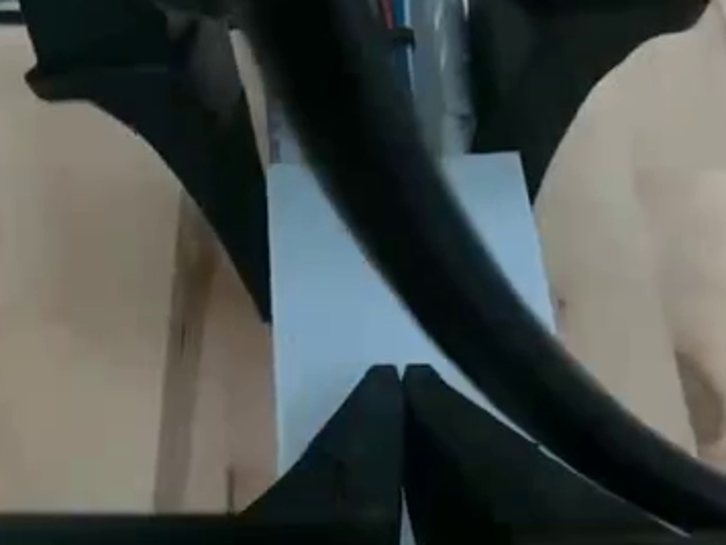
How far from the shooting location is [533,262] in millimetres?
129

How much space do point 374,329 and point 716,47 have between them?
0.177 meters

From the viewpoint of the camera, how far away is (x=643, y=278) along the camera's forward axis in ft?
0.603

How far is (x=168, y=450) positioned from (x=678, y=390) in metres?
0.128

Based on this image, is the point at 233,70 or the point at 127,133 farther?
the point at 127,133

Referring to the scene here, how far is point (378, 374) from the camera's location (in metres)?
0.100

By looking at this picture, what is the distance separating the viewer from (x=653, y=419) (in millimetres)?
168

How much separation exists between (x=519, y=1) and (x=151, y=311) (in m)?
0.108

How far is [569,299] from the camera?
178 mm

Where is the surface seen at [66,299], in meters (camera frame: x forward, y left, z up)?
(0.160, 0.074, -0.007)

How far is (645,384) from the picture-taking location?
17.1cm

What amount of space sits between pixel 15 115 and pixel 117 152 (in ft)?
0.103

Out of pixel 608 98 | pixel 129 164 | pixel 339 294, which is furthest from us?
pixel 608 98

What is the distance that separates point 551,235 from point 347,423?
0.122 m

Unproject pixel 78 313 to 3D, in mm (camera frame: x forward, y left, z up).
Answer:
(159, 70, -10)

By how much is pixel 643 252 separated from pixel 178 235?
127 mm

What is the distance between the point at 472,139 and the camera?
0.466 feet

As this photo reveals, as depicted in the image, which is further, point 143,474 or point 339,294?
point 143,474

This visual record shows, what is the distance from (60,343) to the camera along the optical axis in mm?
156

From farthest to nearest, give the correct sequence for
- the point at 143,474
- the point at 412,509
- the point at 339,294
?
the point at 143,474
the point at 339,294
the point at 412,509

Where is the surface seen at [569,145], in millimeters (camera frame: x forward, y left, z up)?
(199, -61, 38)

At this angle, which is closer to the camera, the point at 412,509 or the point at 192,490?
the point at 412,509

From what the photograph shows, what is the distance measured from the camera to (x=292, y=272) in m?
0.123
